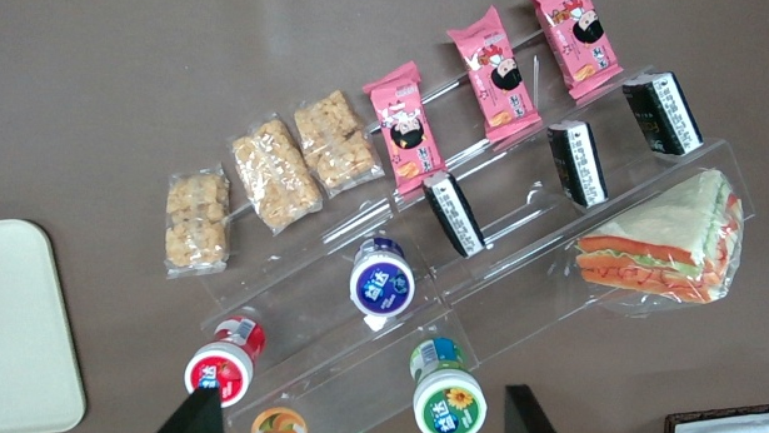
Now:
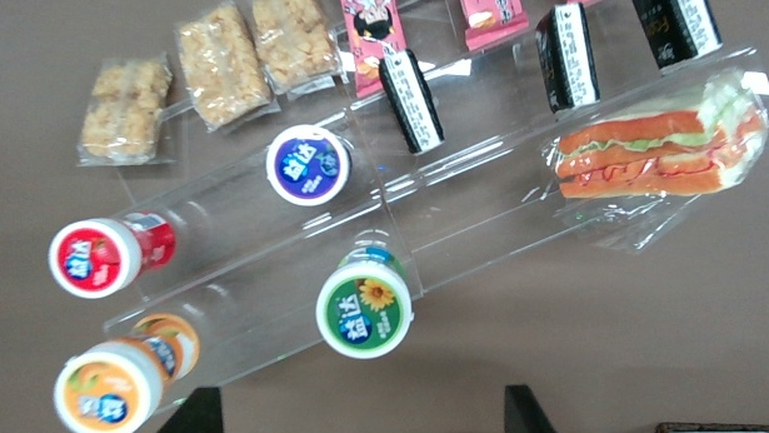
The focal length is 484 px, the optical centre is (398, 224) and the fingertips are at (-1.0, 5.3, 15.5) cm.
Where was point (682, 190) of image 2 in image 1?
[681, 296]
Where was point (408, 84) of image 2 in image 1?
[453, 205]
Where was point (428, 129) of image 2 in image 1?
[472, 239]
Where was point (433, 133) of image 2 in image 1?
[476, 241]
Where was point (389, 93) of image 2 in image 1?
[437, 212]
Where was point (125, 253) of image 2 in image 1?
[244, 370]
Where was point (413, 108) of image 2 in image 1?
[458, 223]
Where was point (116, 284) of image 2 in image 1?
[240, 395]
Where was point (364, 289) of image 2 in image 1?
[450, 395]
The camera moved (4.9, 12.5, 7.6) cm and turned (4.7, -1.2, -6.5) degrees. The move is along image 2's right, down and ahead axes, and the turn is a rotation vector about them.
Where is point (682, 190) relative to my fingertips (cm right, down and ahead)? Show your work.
Match in image 1: (681, 296)
Lens distortion: small
With the camera's turn undone = (681, 296) rotated by (-4.7, 1.2, 6.5) degrees = (688, 372)
Disparity in y = 372 - 190 = 182 px
Pixels from centre = 372 - 224 = 148 px
Depth = (focal length * move down - pixels from centre * move ahead) / disparity = (484 * 12.5 - 148 * 7.6) / 182 = (6050 - 1124.8) / 182 = 4925.2 / 182 = 27.1 cm
Right of the camera: about 16.1 cm
Down from the camera: about -1.9 cm
Offset = (right, down, depth) - fingertips = (16.1, -1.9, 27.1) - (-1.0, 5.3, 15.5) = (17.1, -7.2, 11.6) cm
Is that point where the fingertips would close? no
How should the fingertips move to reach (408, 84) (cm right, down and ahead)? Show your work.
Match in image 1: (453, 205)
Lens distortion: small
With the camera's turn undone = (453, 205) rotated by (-4.7, 1.2, 6.5) degrees = (463, 252)
Disparity in y = 252 - 84 = 168 px
Pixels from centre = 252 - 224 = 28 px
Depth = (focal length * move down - pixels from centre * move ahead) / disparity = (484 * 12.5 - 28 * 7.6) / 168 = (6050 - 212.8) / 168 = 5837.2 / 168 = 34.7 cm
Right of the camera = (x - centre x) * depth / focal length = (408 - 398) * 34.7 / 484 = 0.7 cm
Down from the camera = (y - centre y) * depth / focal length = (84 - 224) * 34.7 / 484 = -10.0 cm
Offset = (right, down, depth) - fingertips = (0.7, -10.0, 34.7) - (-1.0, 5.3, 15.5) = (1.7, -15.3, 19.2) cm
Is that point where the fingertips would close? no
